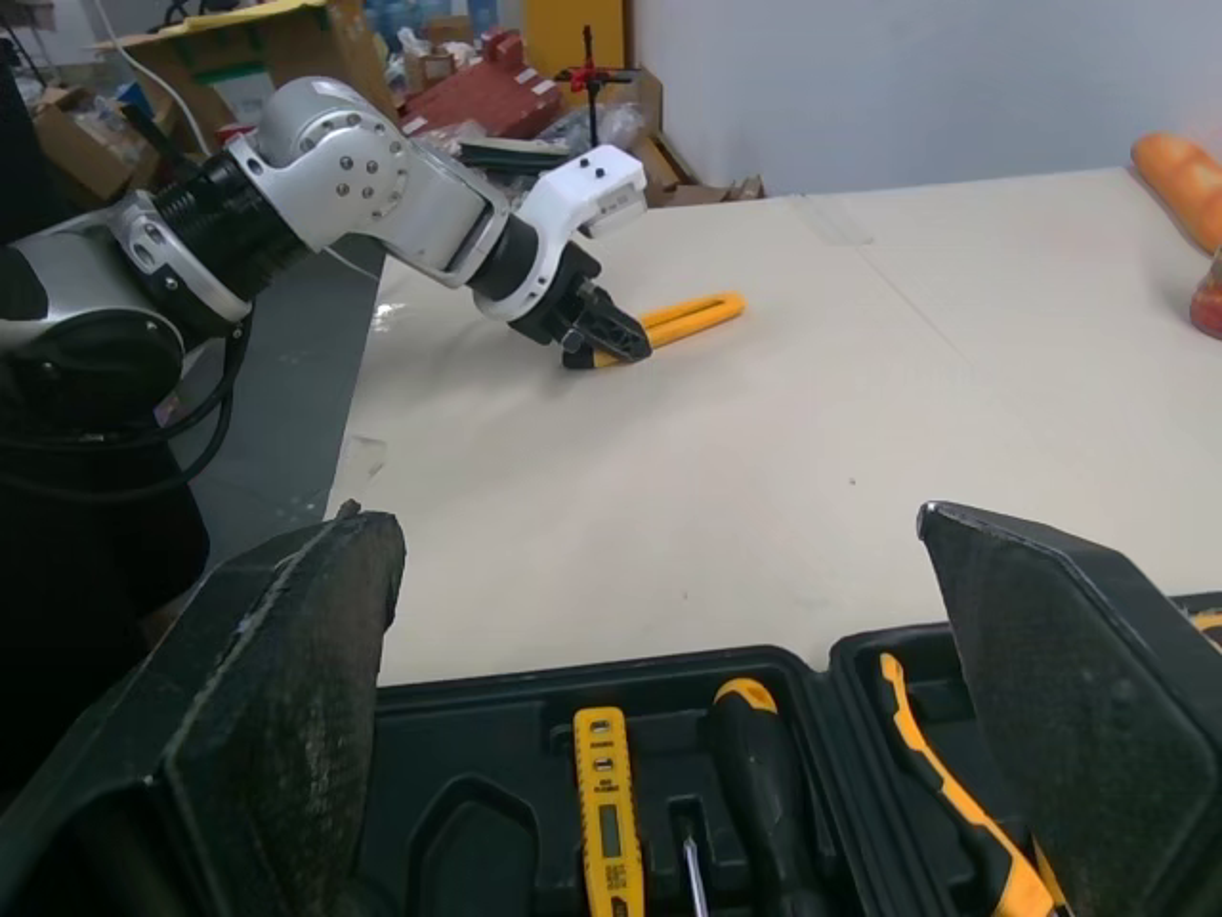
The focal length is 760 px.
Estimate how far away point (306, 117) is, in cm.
33.3
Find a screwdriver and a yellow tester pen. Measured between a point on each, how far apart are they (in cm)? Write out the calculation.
Screwdriver: pixel (753, 746), depth ≈ 25.0 cm
Yellow tester pen: pixel (600, 730), depth ≈ 26.2 cm
Difference across the image ≈ 5.1 cm
Depth difference = 26.2 - 25.0 = 1.2 cm
Distance = √(difference across the image² + depth difference²) = √(5.1² + 1.2²) = 5.2 cm
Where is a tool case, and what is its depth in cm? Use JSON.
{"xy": [298, 793], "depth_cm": 6.5}
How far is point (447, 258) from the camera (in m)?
0.407
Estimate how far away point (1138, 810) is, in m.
0.062
